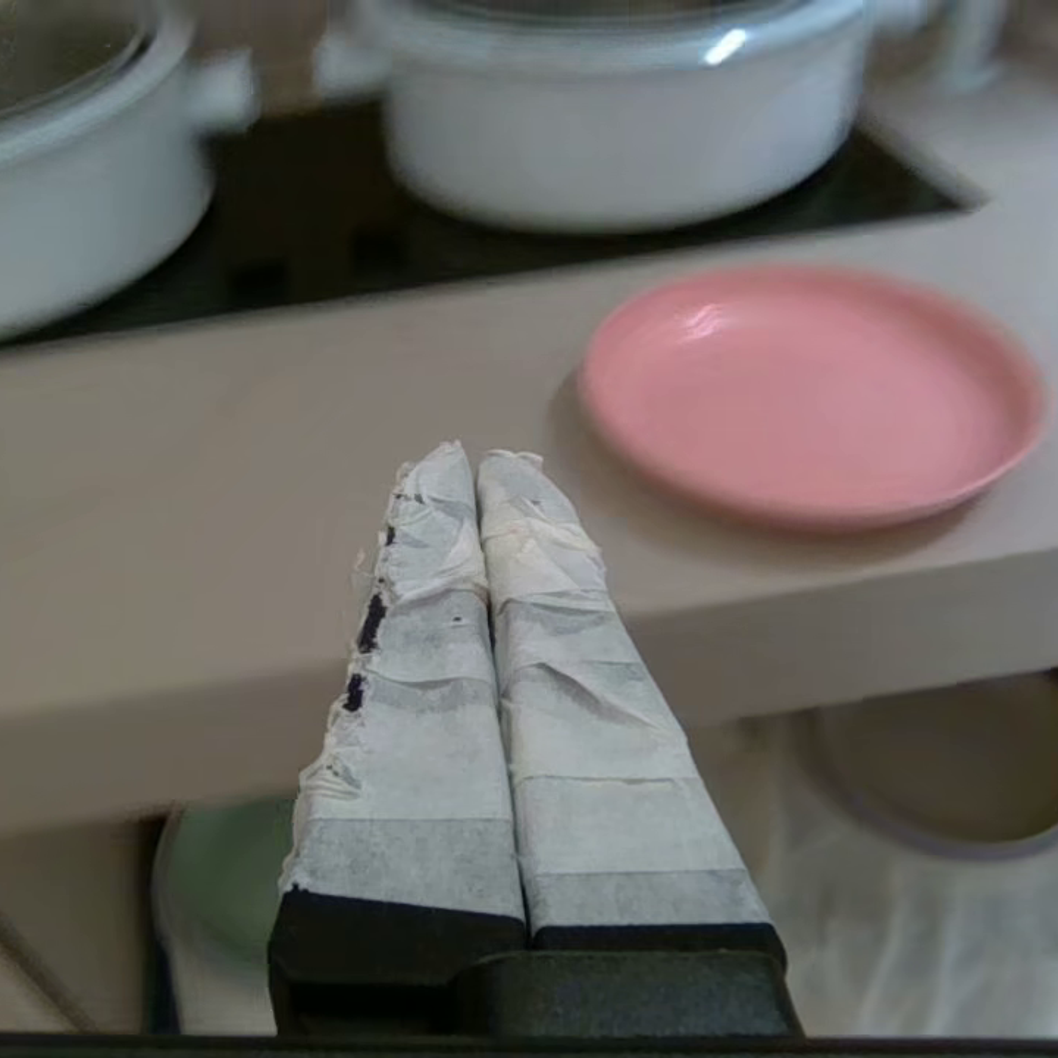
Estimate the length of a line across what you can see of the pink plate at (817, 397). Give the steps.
Real size ≈ 18.9 cm
Opposite edges: (581, 381), (1044, 414)
Size in pixels = sqrt((1044 - 581)^2 + (414 - 381)^2) = 464 px
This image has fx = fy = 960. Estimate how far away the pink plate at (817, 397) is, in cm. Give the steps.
Depth = focal length * real size / size in pixels = 960 * 18.9 / 464 = 39.1 cm
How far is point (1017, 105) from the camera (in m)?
0.650
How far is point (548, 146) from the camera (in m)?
0.545
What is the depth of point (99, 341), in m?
0.518
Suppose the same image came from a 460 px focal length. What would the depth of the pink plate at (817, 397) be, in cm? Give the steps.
Depth = focal length * real size / size in pixels = 460 * 18.9 / 464 = 18.7 cm
